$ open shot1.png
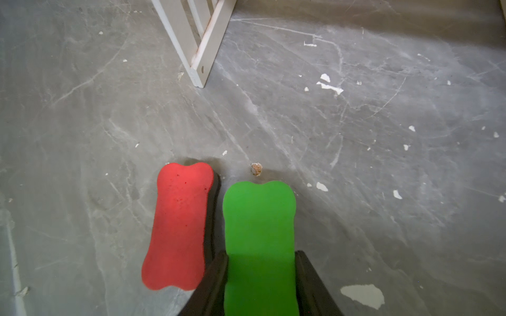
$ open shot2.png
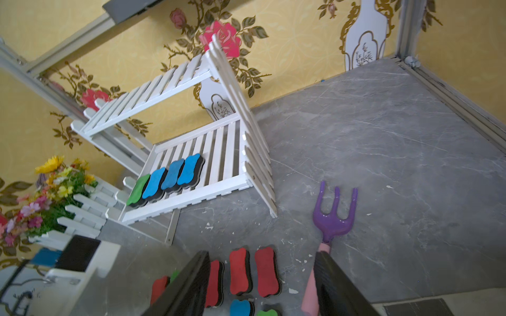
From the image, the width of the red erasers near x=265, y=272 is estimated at 36 mm.
